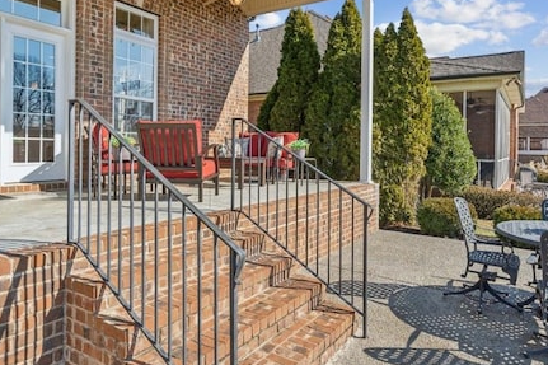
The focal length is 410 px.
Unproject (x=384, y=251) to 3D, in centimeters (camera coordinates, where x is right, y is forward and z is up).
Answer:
(154, 561, -94)

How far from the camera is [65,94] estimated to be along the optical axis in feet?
17.0

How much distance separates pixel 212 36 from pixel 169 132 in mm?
3432

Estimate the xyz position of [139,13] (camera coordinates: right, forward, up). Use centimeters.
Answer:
(-196, 597, 249)

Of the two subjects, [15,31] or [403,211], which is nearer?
[15,31]

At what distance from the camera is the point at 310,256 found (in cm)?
484

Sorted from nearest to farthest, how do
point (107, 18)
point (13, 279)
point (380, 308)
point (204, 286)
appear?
point (13, 279), point (204, 286), point (380, 308), point (107, 18)

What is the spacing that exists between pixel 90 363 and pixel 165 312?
0.45 m

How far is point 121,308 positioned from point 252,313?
2.63 ft

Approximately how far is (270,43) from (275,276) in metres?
13.7

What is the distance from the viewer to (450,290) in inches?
160

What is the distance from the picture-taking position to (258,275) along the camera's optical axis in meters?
3.11

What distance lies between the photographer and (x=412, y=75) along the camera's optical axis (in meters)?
7.07

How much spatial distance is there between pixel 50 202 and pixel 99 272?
2200 millimetres

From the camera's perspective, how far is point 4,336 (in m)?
2.23

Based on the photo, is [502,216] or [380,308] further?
[502,216]

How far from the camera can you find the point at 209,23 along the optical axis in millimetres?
7002

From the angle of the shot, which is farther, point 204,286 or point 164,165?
point 164,165

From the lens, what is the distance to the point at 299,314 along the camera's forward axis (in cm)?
309

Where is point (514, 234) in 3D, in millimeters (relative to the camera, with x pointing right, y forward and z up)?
(2036, 3338, -439)

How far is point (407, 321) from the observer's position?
3405mm

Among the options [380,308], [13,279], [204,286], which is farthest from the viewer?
[380,308]

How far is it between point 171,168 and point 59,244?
6.68ft
